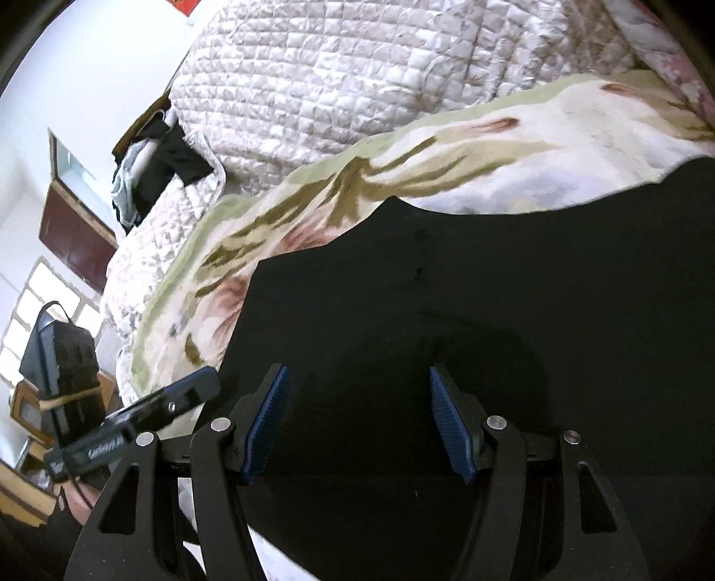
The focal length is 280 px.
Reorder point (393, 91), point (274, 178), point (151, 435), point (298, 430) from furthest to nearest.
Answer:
point (274, 178)
point (393, 91)
point (298, 430)
point (151, 435)

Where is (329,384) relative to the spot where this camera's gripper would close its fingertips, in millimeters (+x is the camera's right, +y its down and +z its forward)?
(-15, 8, 11)

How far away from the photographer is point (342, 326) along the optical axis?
0.522 feet

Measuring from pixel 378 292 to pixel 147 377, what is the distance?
0.423 metres

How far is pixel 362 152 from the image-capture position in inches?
13.92

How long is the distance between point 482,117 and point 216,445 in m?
0.362

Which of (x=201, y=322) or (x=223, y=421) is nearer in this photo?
(x=223, y=421)

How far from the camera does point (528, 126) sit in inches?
7.42

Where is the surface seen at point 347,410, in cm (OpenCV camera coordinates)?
(-0.4, 5.4, 12.6)

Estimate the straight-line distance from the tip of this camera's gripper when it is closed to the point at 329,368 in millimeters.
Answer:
24

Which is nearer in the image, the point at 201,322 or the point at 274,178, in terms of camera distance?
the point at 201,322

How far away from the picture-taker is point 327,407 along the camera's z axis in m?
0.132

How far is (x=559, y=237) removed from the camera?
0.106 m

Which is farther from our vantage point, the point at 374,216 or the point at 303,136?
the point at 303,136

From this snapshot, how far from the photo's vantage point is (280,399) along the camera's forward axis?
0.100 m

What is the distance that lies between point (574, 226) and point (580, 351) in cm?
6.4

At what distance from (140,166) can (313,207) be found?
1.862ft

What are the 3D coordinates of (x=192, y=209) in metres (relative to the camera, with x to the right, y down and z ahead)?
(-0.363, -0.200, 0.509)

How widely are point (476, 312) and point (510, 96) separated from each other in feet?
1.088

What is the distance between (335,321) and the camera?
6.47 inches

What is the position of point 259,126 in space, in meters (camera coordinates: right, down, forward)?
(-0.192, -0.347, 0.447)

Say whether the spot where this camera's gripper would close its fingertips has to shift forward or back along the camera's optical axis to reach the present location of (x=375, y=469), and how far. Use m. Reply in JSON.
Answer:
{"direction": "back", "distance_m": 0.026}

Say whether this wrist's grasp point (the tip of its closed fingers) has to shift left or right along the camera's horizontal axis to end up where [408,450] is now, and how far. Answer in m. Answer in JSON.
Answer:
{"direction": "right", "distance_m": 0.022}

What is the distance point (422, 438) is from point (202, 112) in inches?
28.45

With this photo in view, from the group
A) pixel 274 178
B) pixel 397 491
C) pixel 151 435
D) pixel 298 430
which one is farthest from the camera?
pixel 274 178

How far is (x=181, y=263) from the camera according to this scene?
17.94 inches

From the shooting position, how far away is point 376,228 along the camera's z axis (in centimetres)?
19.1
